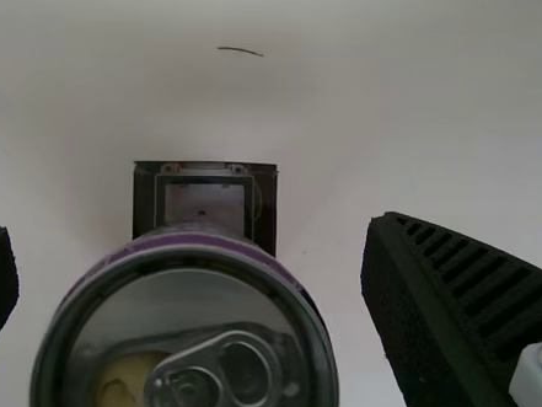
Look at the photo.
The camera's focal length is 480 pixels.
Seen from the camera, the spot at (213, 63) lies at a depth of 9.1 inches.
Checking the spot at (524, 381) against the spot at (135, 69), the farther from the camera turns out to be the spot at (135, 69).
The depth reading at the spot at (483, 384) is 2.9 inches.
